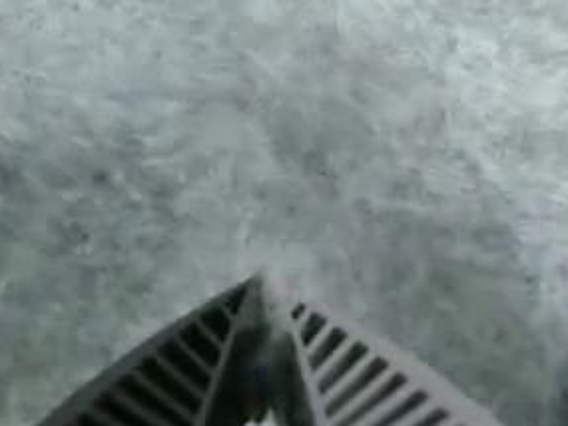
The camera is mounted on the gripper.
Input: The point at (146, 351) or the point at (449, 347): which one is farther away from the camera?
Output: the point at (449, 347)
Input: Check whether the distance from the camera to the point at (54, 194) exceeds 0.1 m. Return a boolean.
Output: true
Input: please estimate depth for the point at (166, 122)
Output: approx. 0.179 m
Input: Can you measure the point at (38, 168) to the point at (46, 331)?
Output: approx. 0.032 m
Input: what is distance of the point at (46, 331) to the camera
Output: approx. 0.166 m
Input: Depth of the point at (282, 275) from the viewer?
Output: approx. 0.172 m
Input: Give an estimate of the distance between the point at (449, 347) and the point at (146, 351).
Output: approx. 0.075 m
